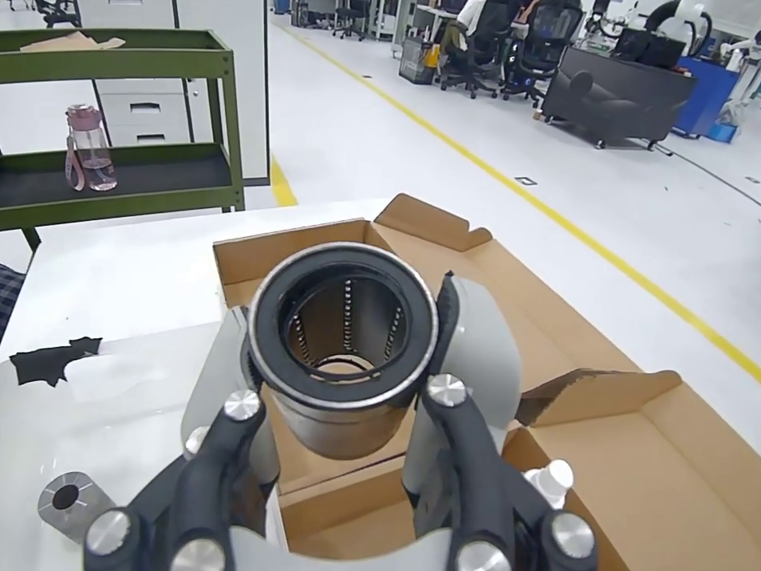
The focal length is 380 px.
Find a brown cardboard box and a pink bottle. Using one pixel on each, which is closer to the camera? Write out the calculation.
Brown cardboard box: at (659, 509), depth ~ 29.6 cm
Pink bottle: at (88, 159), depth ~ 100.2 cm
Compare the depths: 29.6 < 100.2
Answer: brown cardboard box
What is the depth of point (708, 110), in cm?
374.0
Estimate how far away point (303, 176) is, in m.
2.161
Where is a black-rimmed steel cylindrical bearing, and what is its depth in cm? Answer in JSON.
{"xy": [341, 420], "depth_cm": 9.9}
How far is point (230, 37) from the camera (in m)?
1.630
